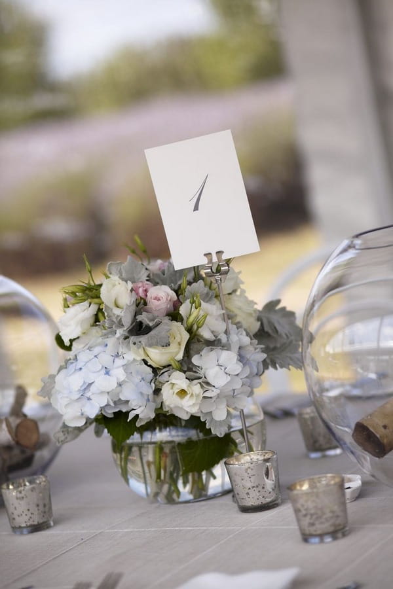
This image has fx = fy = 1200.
Prompt: the silver votive cup @ (319, 508) broader than 2.6 centimeters
Response: Yes.

Prompt: the white table number card broader than 4 centimeters
Response: Yes.

Prompt: the flower arrangement broader than 60 centimeters
Response: No.

Prompt: I need to know which is nearer the camera, the silver votive cup @ (319, 508) or the glass bowl vase @ (169, 456).
Response: The silver votive cup.

Prompt: How long is the white table number card from one end to the other?
Response: Roughly 13 centimeters.

Prompt: Roughly how long would you say the glass bowl vase @ (169, 456) is?
Response: Roughly 16 centimeters.

